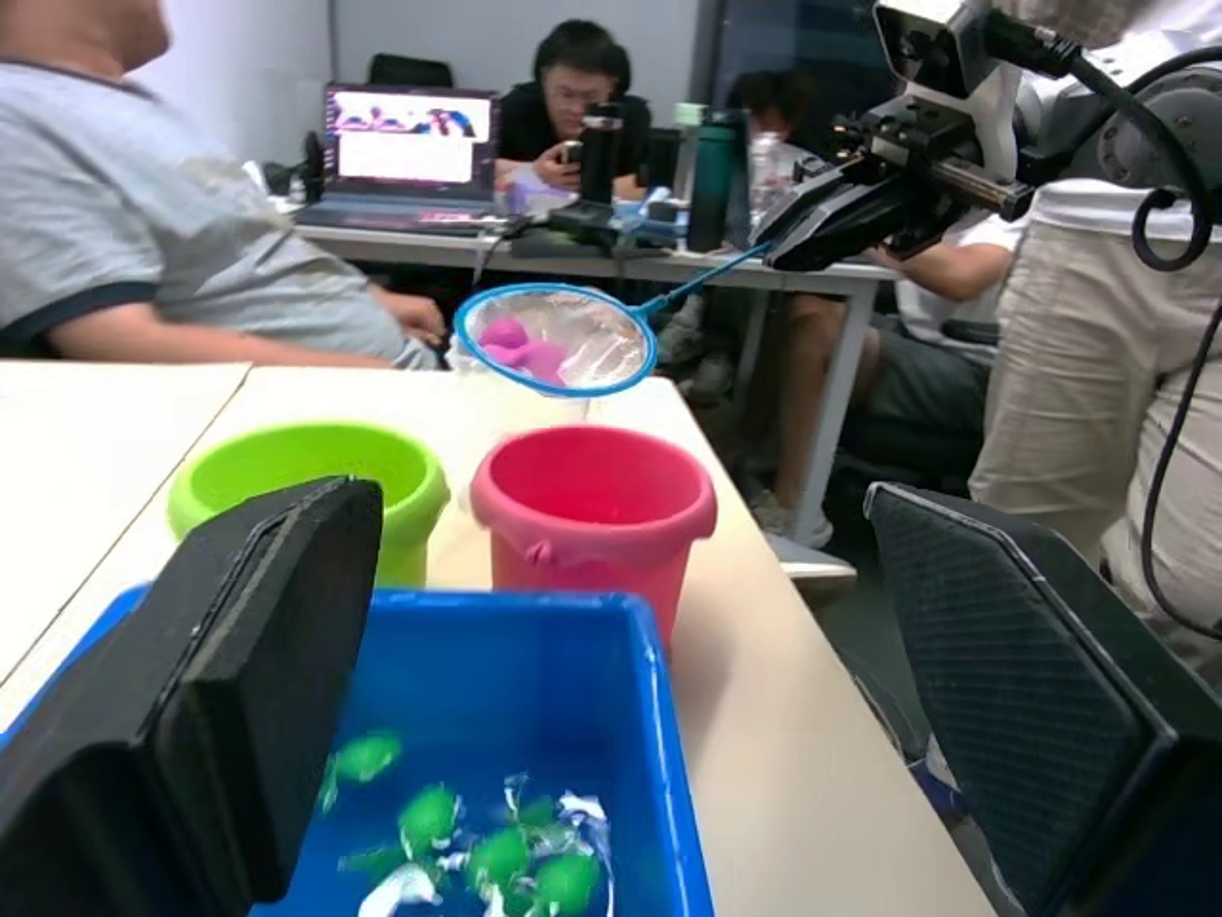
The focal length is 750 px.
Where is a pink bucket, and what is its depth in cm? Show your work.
Location: (608, 533)
Edge pixels: (476, 479), (688, 549)
Size in pixels = √((688 − 476)² + (549 − 479)²) = 223 px
Real size ≈ 10.3 cm
Depth = focal length × real size ÷ size in pixels = 750 × 10.3 ÷ 223 = 34.6 cm
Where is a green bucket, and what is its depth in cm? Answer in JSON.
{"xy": [270, 459], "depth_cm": 37.7}
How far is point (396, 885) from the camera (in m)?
0.25
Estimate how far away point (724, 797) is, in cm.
30.6
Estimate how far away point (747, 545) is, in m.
0.48
